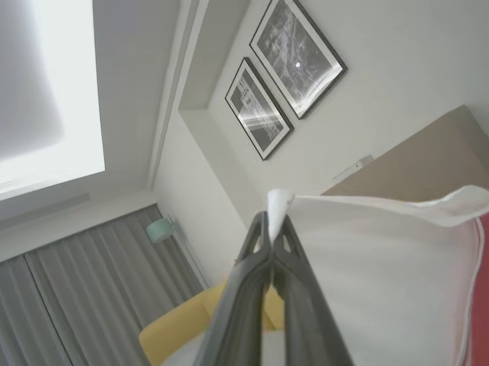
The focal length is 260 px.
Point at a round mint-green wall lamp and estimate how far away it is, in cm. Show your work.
Pixel: (160, 229)
Edge pixels: (148, 235), (172, 224)
Apparent size = √((172 − 148)² + (235 − 224)²) = 26 px
Real size ≈ 29.0 cm
Depth = focal length × real size / apparent size = 260 × 29.0 / 26 = 290.0 cm
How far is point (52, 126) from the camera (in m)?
1.94
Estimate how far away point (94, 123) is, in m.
2.14
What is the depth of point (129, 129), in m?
2.36
